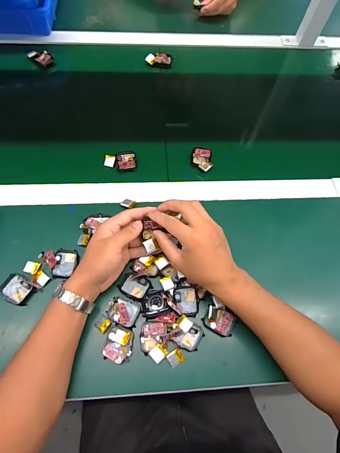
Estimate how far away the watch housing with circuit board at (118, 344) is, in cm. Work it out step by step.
Opposite edges: (123, 327), (113, 362)
Physical span ≈ 5.3 cm
Span in pixels = √((123 - 113)² + (362 - 327)²) = 36 px
Focal length ≈ 280 px
Distance from the camera = focal length × physical span / span in pixels = 280 × 5.3 / 36 = 41.2 cm
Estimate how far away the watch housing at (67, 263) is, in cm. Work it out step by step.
Opposite edges: (65, 249), (65, 279)
Physical span ≈ 4.8 cm
Span in pixels = 279 - 249 = 30 px
Distance from the camera = focal length × physical span / span in pixels = 280 × 4.8 / 30 = 44.8 cm
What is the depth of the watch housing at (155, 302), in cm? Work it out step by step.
Opposite edges: (142, 307), (167, 301)
Physical span ≈ 3.9 cm
Span in pixels = √((167 - 142)² + (307 - 301)²) = 26 px
Distance from the camera = focal length × physical span / span in pixels = 280 × 3.9 / 26 = 42.0 cm
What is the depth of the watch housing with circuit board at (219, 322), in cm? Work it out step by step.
Opposite edges: (205, 315), (234, 326)
Physical span ≈ 4.7 cm
Span in pixels = √((234 - 205)² + (326 - 315)²) = 31 px
Distance from the camera = focal length × physical span / span in pixels = 280 × 4.7 / 31 = 42.5 cm
